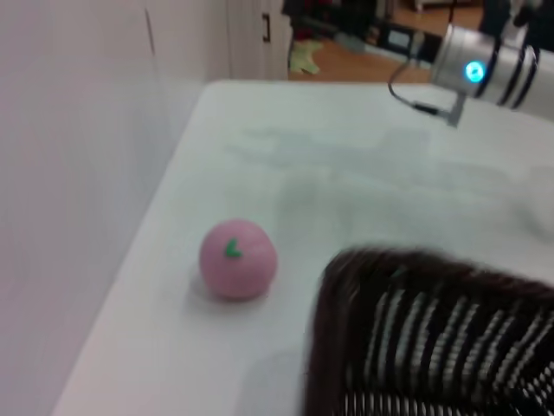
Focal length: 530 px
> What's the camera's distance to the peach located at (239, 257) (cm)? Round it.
Roughly 44 centimetres from the viewpoint.
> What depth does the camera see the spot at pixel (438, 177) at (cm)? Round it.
Somewhere near 63 centimetres.
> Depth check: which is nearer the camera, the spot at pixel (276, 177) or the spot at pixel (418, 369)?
The spot at pixel (418, 369), it seems.
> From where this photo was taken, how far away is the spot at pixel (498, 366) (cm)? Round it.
The spot at pixel (498, 366) sits about 40 centimetres away.
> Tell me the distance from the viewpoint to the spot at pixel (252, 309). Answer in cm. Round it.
The camera is 47 centimetres from the spot at pixel (252, 309).
